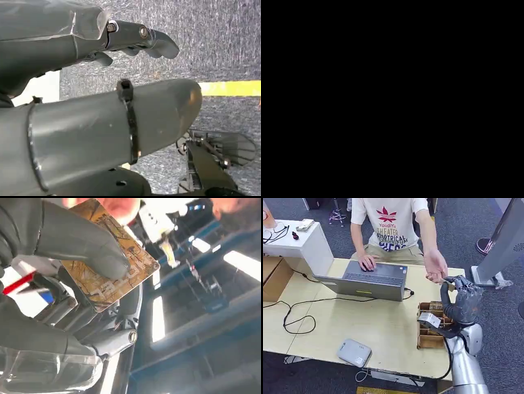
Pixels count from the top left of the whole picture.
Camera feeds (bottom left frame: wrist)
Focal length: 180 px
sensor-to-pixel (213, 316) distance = 2.3m
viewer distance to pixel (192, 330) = 2.5m
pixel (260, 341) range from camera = 1.9m
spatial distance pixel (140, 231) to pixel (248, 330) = 1.7m
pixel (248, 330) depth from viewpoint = 2.1m
